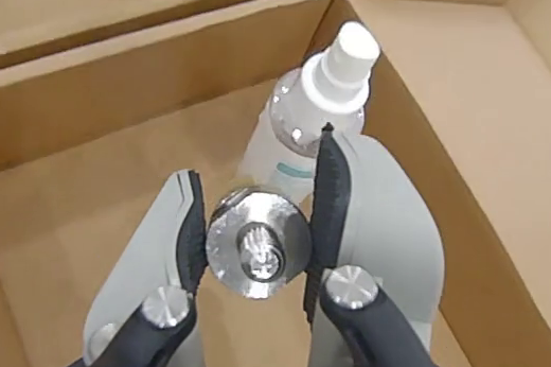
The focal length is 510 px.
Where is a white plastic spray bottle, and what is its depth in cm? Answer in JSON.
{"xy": [330, 90], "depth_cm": 17.8}
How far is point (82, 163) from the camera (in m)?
0.27
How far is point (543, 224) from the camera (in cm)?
26.2
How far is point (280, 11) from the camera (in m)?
0.26
